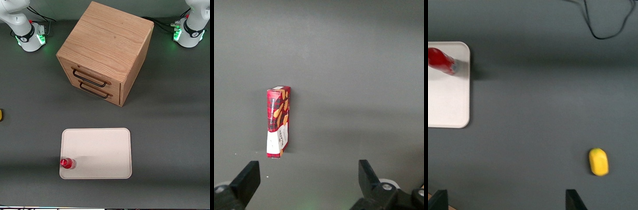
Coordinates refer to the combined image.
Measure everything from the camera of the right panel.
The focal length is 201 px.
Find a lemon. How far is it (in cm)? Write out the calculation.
Position in the image: (598, 161)
Endpoints: (596, 147), (601, 175)
Apparent size = sqrt((601 - 596)^2 + (175 - 147)^2) = 28 px
Physical size: about 8.3 cm
Distance from the camera = focal length * physical size / apparent size = 201 * 8.3 / 28 = 59.6 cm
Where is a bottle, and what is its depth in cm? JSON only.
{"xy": [435, 57], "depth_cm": 49.5}
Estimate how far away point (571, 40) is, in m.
0.60
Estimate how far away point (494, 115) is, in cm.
63.2
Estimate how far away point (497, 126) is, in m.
0.63
